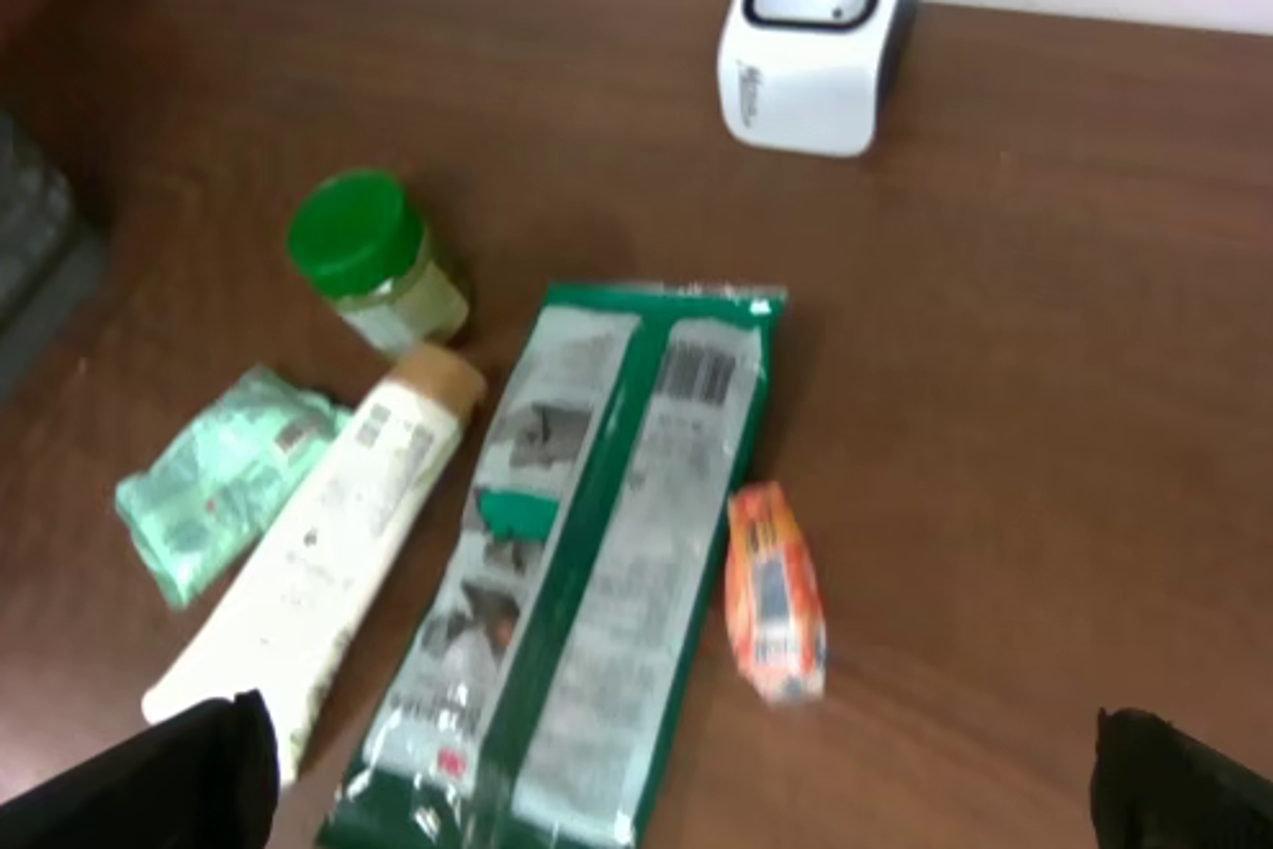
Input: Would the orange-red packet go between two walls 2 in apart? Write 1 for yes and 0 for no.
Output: 1
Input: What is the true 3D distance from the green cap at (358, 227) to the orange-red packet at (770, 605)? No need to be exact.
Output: 11 in
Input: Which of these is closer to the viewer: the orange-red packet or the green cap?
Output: the orange-red packet
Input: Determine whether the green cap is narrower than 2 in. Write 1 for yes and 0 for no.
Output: 0
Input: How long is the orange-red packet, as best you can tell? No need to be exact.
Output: 3 in
